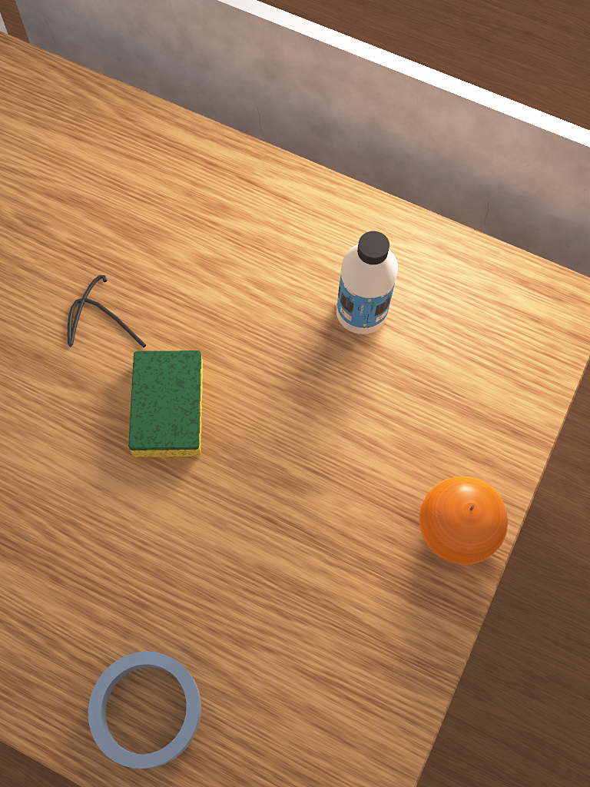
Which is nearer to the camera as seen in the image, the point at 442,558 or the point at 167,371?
the point at 442,558

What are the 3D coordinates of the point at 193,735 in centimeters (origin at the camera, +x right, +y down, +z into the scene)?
(-9.1, 30.7, 80.6)

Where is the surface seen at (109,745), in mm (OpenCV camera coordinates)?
(-163, 309, 791)

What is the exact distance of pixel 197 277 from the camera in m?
1.002

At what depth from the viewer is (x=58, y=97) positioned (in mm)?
1096

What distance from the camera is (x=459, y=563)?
0.848m

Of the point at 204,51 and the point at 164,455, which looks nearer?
the point at 164,455

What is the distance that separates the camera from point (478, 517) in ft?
2.699

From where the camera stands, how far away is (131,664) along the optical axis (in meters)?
0.818

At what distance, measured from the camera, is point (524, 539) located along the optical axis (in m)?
1.735

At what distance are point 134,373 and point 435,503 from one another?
0.332m

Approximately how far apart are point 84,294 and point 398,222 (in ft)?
1.195

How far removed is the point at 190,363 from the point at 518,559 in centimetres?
101.6

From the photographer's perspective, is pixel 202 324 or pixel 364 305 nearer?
pixel 364 305

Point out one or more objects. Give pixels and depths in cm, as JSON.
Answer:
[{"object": "sponge", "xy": [166, 403], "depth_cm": 91.3}]

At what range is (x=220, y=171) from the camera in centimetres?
105.8

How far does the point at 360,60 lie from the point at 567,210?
11.33 inches

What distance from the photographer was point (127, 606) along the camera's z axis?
0.862m
